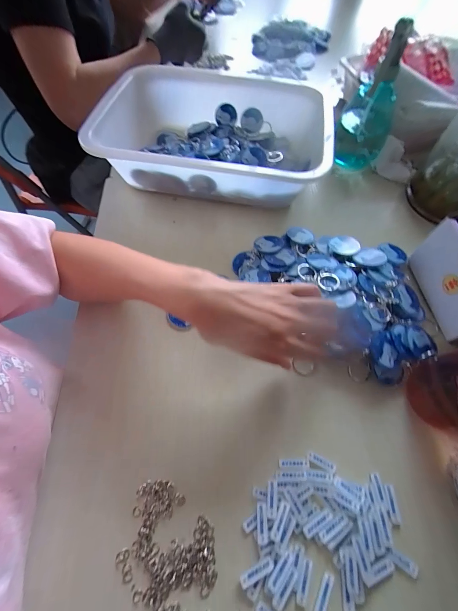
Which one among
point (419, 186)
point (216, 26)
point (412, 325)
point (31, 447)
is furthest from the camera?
point (216, 26)

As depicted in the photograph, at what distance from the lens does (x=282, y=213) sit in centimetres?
41.4

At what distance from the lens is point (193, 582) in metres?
0.223

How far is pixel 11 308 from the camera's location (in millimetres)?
243

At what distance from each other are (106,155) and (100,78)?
0.232 meters

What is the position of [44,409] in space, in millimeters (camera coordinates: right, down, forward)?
(-155, 87, 226)

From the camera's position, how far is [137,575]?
22.5cm

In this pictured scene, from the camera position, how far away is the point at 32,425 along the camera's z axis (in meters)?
0.207

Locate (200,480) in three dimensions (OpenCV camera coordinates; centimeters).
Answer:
(-2.7, 16.6, 25.6)

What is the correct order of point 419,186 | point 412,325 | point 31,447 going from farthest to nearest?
point 419,186 > point 412,325 > point 31,447

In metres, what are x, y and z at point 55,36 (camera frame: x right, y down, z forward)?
(-0.268, -0.417, 0.418)

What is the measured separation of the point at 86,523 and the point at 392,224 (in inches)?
21.90

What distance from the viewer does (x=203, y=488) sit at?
0.827ft

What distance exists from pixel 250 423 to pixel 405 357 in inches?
7.21

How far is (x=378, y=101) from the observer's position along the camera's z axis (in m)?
0.382

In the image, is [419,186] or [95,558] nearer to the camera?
[95,558]

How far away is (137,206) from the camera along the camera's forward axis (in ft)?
1.520

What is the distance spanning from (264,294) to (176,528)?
0.731 feet

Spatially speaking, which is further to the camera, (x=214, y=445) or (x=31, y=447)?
(x=214, y=445)

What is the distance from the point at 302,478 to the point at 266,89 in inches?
20.99

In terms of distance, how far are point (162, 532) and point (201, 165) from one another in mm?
380

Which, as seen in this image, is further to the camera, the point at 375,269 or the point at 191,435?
the point at 375,269

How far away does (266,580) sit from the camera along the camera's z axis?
222mm
